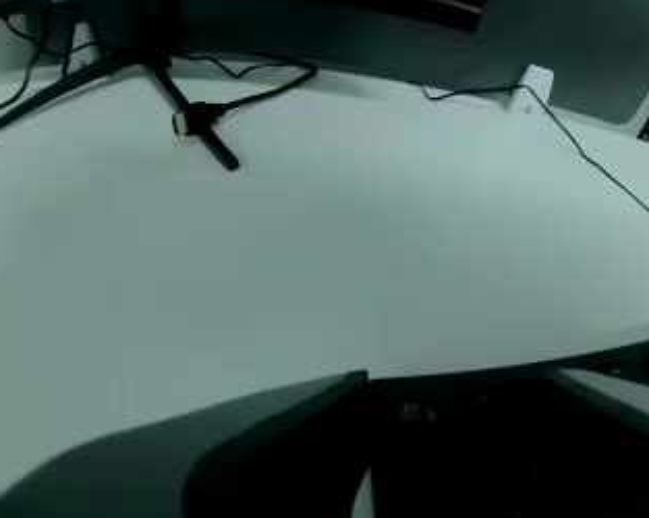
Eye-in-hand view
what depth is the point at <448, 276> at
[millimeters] 160
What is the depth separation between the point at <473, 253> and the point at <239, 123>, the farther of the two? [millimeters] 84
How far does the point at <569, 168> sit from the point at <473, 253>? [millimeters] 163
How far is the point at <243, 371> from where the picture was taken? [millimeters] 139
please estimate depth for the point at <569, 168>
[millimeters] 218
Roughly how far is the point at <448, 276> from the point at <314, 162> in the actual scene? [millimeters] 123
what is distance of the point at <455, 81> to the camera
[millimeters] 280
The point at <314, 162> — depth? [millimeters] 220
